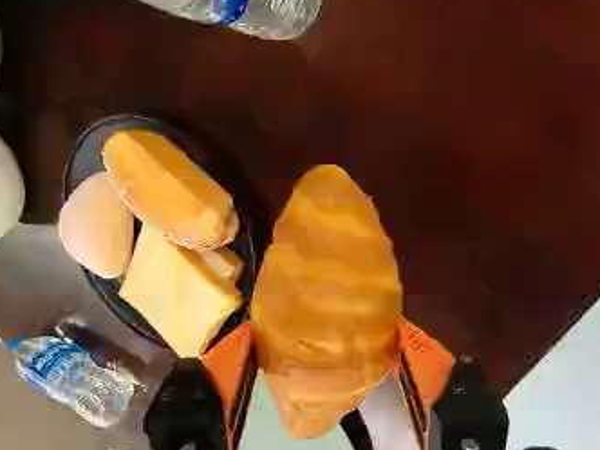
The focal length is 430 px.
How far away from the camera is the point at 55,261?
1.932 ft

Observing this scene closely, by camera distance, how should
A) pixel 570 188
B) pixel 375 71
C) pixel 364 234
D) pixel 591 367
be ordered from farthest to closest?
pixel 591 367 > pixel 375 71 > pixel 570 188 > pixel 364 234

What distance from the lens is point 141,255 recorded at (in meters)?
0.44

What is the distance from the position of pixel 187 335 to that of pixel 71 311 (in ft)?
0.84

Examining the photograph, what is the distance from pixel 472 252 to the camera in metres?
0.33

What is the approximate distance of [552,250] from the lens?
29.9cm

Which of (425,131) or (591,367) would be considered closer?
(425,131)

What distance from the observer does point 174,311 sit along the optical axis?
44.5 centimetres

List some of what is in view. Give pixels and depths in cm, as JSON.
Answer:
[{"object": "dark plate", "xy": [87, 159], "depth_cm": 48.0}]

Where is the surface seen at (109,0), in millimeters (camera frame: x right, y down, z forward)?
(-173, -203, 419)

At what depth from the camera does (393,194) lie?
34.3cm

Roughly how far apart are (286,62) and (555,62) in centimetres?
19.3

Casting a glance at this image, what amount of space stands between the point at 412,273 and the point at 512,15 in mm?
195

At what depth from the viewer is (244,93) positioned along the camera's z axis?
381 mm

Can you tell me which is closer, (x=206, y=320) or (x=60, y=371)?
(x=206, y=320)

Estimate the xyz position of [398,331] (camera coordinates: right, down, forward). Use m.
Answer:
(0.043, 0.046, 0.182)

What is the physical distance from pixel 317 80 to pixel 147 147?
15.9 cm

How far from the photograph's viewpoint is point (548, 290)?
30.7 centimetres
